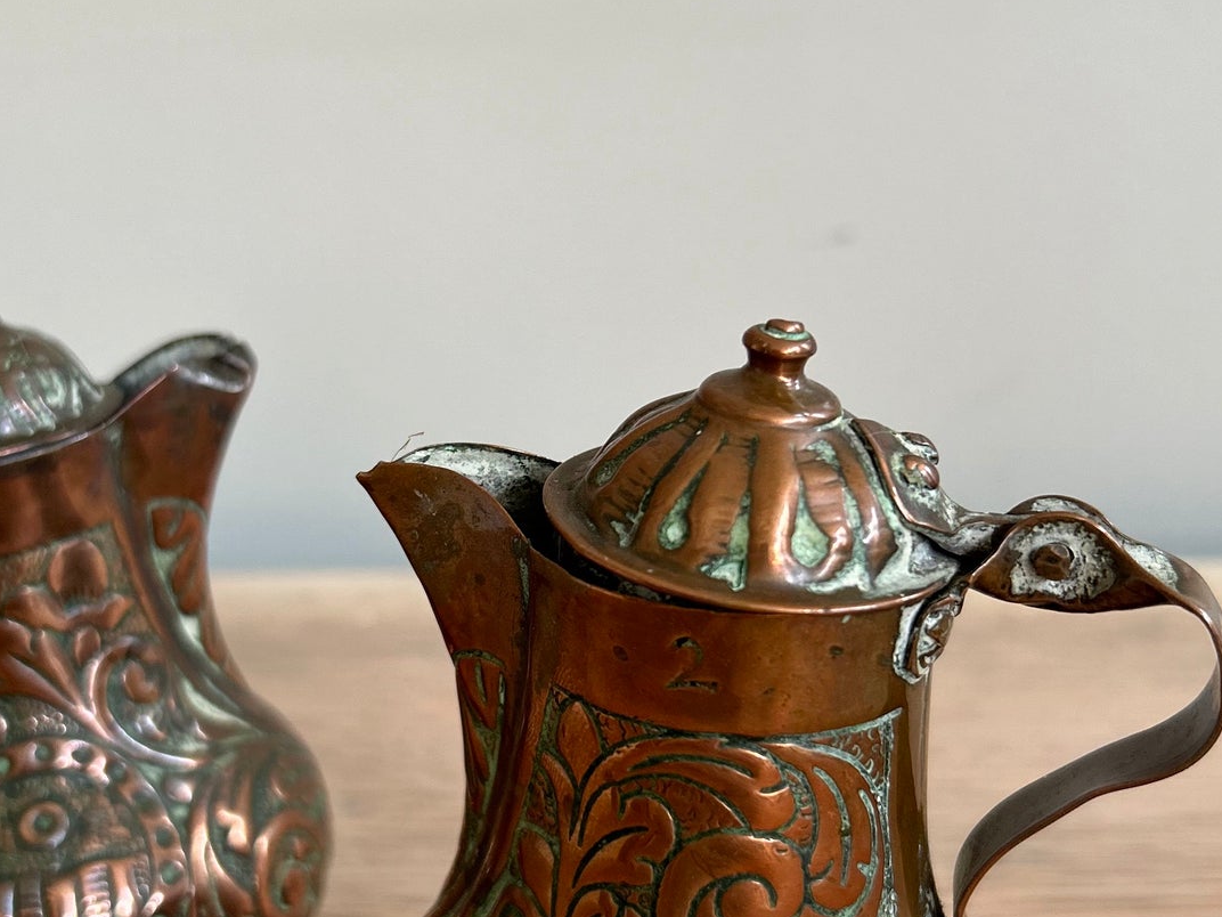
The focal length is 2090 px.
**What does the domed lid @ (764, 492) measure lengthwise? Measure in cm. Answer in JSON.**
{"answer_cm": 4.7}

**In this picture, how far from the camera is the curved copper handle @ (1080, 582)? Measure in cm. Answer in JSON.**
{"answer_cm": 24.1}

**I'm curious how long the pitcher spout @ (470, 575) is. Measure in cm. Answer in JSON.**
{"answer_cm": 4.7}

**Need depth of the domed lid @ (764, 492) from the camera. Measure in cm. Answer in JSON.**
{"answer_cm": 23.6}

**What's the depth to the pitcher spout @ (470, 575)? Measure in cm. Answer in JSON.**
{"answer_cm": 25.9}

